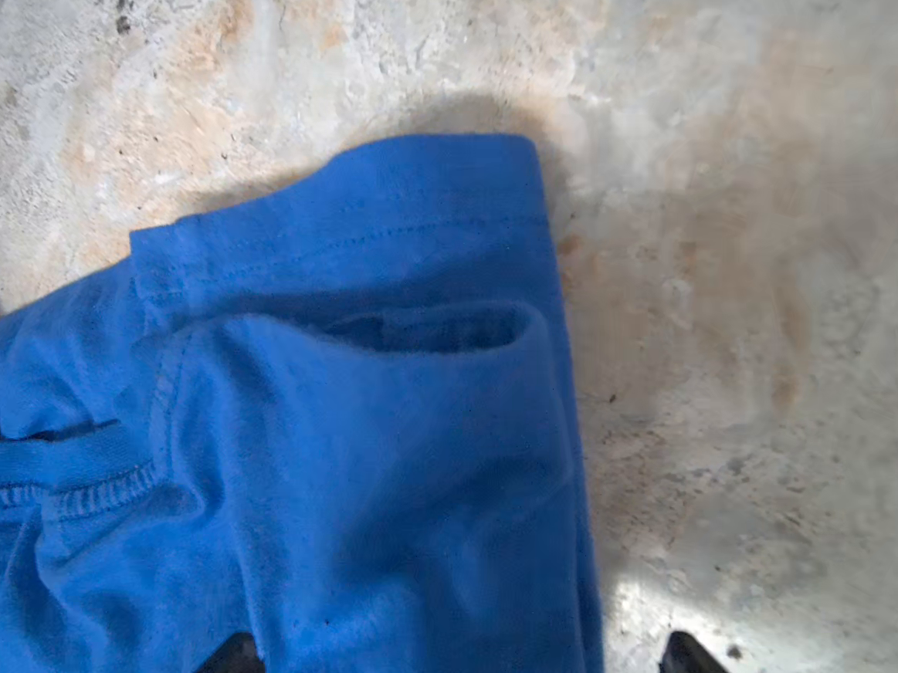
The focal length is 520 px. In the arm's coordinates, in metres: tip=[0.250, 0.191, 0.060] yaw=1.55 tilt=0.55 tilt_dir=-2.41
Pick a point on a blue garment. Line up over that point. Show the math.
Blue garment: at (86, 451)
Spot straight below the gripper: (512, 551)
Gap right in the picture: about -0.144 m
Gap up in the picture: about 0.016 m
Picture right, in the arm's axes = (cos(yaw), sin(yaw)) = (cos(1.55), sin(1.55)) = (0.021, 1.000)
Picture up, in the arm's axes = (-sin(yaw), cos(yaw)) = (-1.000, 0.021)
Move = gap right * picture right + gap up * picture up = -0.144 * (0.021, 1.000) + 0.016 * (-1.000, 0.021) = (-0.019, -0.144) m
Goal = tip + move = (0.250, 0.191) + (-0.019, -0.144) = (0.231, 0.047) m
Length of the move = sqrt((-0.019)^2 + (-0.144)^2) = 0.145 m
Lined up already (within 0.02 m)? 0.145 >= 0.02, so no
